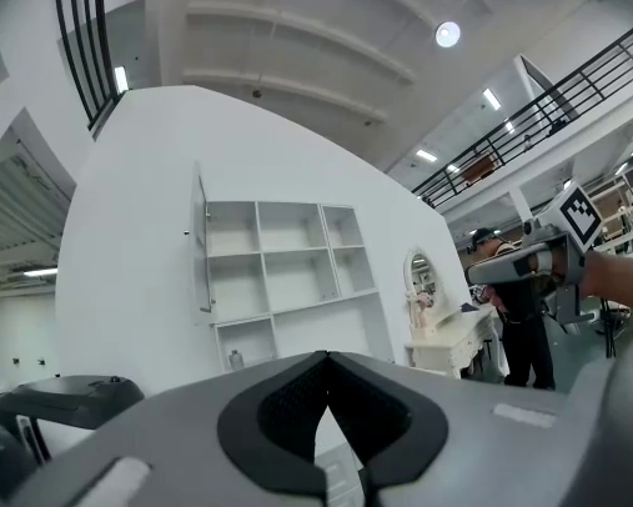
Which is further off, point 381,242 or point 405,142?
point 405,142
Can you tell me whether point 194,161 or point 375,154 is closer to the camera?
point 194,161
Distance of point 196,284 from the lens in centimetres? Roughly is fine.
~56 centimeters
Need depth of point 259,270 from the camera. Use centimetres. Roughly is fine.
~109 centimeters
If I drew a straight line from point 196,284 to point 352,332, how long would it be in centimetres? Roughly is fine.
~105 centimeters
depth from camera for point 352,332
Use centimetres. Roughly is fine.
~124 centimeters
